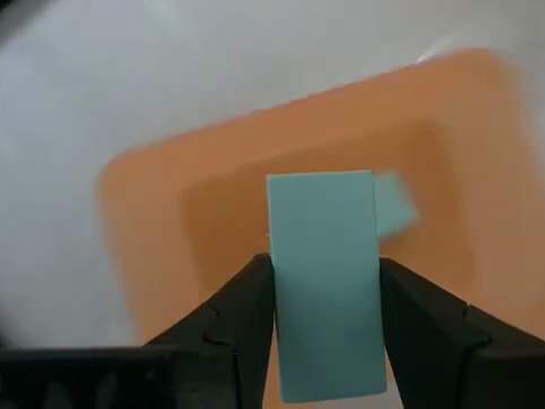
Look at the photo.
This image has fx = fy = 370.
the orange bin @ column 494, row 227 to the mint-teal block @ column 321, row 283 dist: 16.6 centimetres.
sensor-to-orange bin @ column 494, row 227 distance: 21.0 centimetres.
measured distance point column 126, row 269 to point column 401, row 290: 19.2 centimetres.
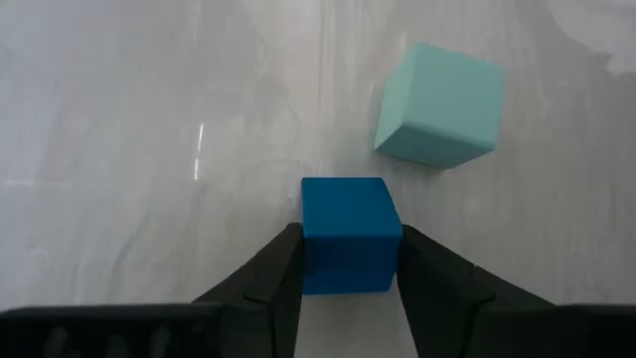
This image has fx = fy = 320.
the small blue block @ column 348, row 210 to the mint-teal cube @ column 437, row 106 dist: 3.9 centimetres.
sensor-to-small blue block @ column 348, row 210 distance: 9.7 centimetres.
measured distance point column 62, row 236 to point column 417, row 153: 11.4 centimetres.
